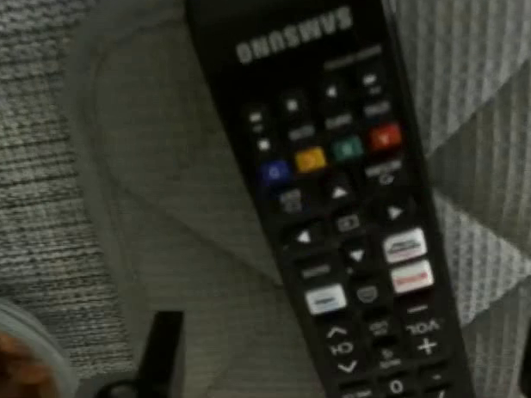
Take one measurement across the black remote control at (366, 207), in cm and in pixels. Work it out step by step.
Physical span ≈ 4.2 cm
Endpoints: (264, 229), (430, 194)
Apparent span = √((430 − 264)² + (229 − 194)²) = 170 px
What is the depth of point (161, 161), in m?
0.174
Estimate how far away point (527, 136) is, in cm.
16.6
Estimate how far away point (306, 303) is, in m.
0.172
